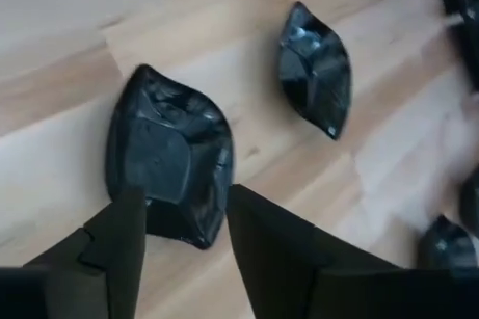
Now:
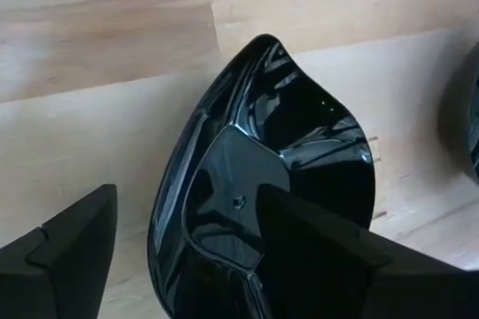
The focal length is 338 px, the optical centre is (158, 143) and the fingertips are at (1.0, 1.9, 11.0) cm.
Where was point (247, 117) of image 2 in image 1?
[148, 111]
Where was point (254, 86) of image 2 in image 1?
[145, 93]
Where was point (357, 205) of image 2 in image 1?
[226, 151]
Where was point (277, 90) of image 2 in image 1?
[156, 92]
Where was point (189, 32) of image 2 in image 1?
[102, 71]
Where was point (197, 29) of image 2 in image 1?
[107, 68]
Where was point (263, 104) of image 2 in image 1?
[154, 101]
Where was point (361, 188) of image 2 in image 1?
[226, 139]
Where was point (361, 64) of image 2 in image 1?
[213, 64]
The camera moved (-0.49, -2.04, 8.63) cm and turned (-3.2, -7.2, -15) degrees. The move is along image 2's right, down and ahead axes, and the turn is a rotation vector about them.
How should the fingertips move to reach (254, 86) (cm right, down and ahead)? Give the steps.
In image 1: (145, 93)
Lens distortion: small
Without the rotation = (145, 93) rotated by (3.2, 7.2, 15) degrees = (203, 77)
Parallax in x = 203 - 254 = -51 px
Pixels from centre = 203 - 158 = 45 px
Depth = (focal length * move right - pixels from centre * move ahead) / parallax = (338 * (-0.49) - 45 * 8.63) / (-51) = (-165.62 - 388.35) / (-51) = -553.97 / (-51) = 10.9 cm
Right of the camera = (x - centre x) * depth / focal length = (254 - 158) * 10.9 / 338 = 3.1 cm
Down from the camera = (y - centre y) * depth / focal length = (86 - 143) * 10.9 / 338 = -1.8 cm
From the fingertips = (right, down, depth) - fingertips = (3.1, -1.8, 10.9) - (1.0, 1.9, 11.0) = (2.1, -3.7, -0.1) cm
If I closed now, would that point be between the fingertips? no
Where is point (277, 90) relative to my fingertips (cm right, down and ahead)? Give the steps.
In image 1: (156, 92)
Lens distortion: small
Without the rotation = (156, 92) rotated by (3.2, 7.2, 15) degrees = (214, 79)
Parallax in x = 214 - 277 = -63 px
Pixels from centre = 214 - 158 = 56 px
Depth = (focal length * move right - pixels from centre * move ahead) / parallax = (338 * (-0.49) - 56 * 8.63) / (-63) = (-165.62 - 483.28) / (-63) = -648.9 / (-63) = 10.3 cm
Right of the camera = (x - centre x) * depth / focal length = (277 - 158) * 10.3 / 338 = 3.6 cm
Down from the camera = (y - centre y) * depth / focal length = (90 - 143) * 10.3 / 338 = -1.6 cm
From the fingertips = (right, down, depth) - fingertips = (3.6, -1.6, 10.3) - (1.0, 1.9, 11.0) = (2.6, -3.5, -0.7) cm
If I closed now, would that point be between the fingertips? no
